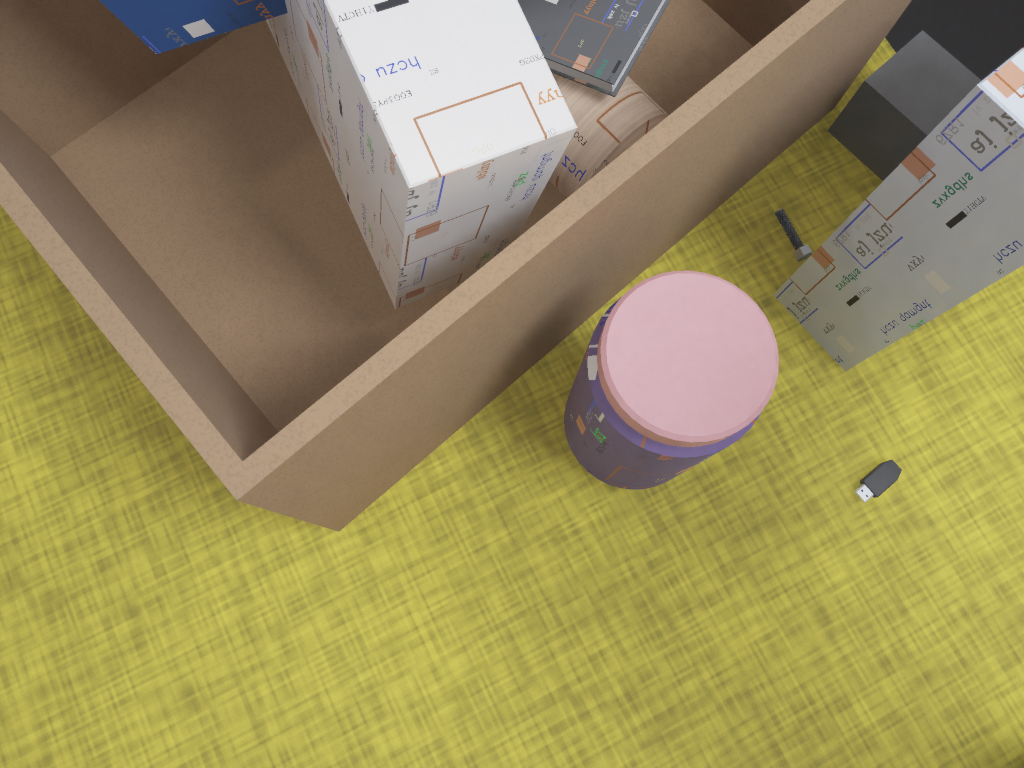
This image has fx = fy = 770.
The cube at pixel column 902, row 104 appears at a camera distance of 0.432 m.
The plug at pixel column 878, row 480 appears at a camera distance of 0.425 m.
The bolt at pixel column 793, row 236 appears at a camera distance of 0.459 m.
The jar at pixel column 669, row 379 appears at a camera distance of 0.297 m.
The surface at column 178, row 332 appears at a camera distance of 0.368 m.
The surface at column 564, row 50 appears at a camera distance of 0.389 m.
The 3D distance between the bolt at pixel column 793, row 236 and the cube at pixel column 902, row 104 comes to 0.090 m.
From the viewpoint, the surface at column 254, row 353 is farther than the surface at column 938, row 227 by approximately 0.121 m.
